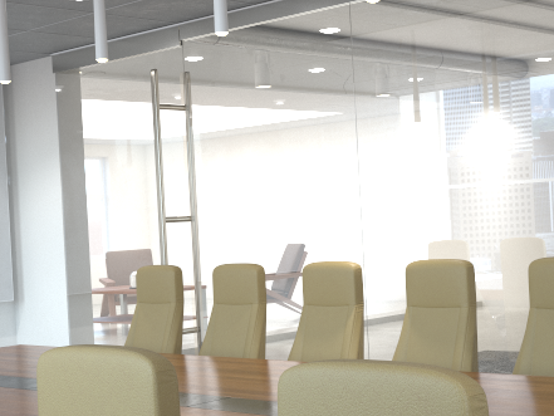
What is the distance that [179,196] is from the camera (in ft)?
33.7

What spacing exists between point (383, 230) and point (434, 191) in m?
0.57

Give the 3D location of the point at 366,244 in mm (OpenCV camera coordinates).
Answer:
(701, 286, 8709)

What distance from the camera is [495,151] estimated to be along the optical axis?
7854 mm

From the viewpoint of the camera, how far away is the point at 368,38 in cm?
864

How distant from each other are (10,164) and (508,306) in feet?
21.1

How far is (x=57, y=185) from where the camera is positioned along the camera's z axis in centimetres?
1164

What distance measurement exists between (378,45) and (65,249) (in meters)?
4.48

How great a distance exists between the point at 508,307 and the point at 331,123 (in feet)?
7.03

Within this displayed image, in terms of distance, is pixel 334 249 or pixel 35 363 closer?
pixel 35 363

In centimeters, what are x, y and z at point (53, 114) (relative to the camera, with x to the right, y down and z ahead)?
(-231, -96, 1165)

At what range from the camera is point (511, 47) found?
7731 mm

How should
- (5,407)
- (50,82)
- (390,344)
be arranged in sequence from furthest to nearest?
(50,82) > (390,344) > (5,407)

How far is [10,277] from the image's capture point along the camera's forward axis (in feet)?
39.3

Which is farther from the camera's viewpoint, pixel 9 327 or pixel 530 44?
pixel 9 327

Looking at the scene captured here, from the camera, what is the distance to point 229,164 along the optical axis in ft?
32.1

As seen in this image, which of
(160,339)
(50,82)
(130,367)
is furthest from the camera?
(50,82)

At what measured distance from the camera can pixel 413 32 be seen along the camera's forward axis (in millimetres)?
8326

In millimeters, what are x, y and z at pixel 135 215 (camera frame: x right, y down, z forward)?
(-1351, 72, 10712)

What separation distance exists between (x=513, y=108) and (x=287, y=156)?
2.22m

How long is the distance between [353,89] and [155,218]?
8.75 ft

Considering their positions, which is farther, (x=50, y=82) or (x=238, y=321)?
(x=50, y=82)

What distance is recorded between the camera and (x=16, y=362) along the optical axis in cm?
683
